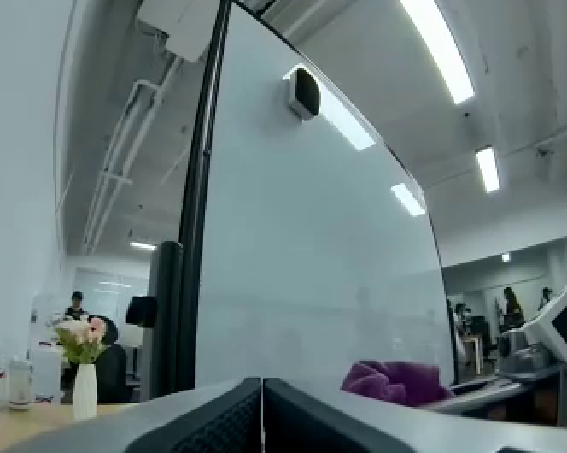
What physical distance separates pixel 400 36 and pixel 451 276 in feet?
15.019

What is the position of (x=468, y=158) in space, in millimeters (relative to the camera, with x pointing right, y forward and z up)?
(2868, 3576, 1091)

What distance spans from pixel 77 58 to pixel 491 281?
21.807 ft

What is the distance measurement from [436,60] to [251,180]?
212.5 cm

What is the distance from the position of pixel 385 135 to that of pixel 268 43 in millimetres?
3190

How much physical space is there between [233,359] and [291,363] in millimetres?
81

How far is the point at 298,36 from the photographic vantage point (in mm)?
2052

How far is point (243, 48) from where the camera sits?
1.344 feet

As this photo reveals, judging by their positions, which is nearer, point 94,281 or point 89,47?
point 89,47

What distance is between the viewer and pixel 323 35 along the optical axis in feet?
6.682

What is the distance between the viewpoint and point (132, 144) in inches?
84.40

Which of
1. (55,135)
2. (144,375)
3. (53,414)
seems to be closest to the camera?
(144,375)

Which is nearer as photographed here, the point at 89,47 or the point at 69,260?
the point at 89,47

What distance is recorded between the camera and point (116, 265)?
365.7 cm

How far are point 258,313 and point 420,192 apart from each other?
4.051 ft

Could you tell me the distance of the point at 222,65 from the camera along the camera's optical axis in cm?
34.7

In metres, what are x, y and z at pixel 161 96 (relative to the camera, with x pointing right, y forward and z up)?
(-0.942, 1.819, 1.053)

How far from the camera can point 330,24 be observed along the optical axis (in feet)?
6.372

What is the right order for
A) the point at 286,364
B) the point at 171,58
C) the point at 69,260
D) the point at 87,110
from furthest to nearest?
the point at 69,260 > the point at 87,110 > the point at 171,58 > the point at 286,364

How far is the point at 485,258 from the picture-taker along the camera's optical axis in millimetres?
4138

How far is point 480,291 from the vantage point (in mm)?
4582

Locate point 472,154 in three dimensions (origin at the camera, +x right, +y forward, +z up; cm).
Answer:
(287.5, 349.6, 112.6)

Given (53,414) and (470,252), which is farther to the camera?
(470,252)
